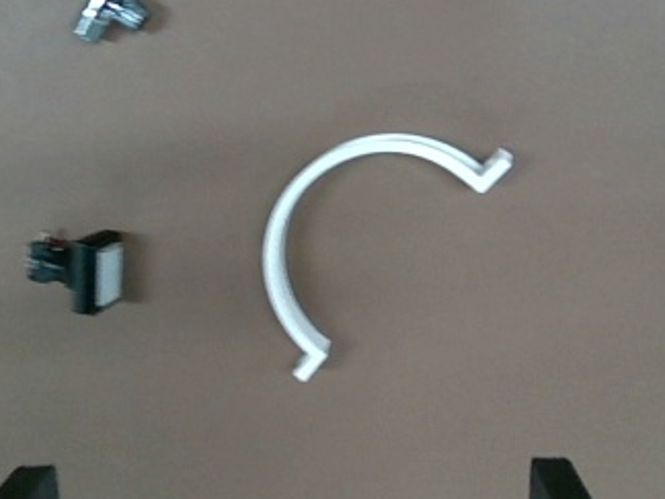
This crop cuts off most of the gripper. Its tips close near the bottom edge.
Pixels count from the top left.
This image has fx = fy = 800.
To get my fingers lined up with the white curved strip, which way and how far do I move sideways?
Best guess: 8.8 cm to the right.

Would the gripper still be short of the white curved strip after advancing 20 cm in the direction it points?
yes

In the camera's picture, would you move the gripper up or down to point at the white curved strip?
In the picture, up.

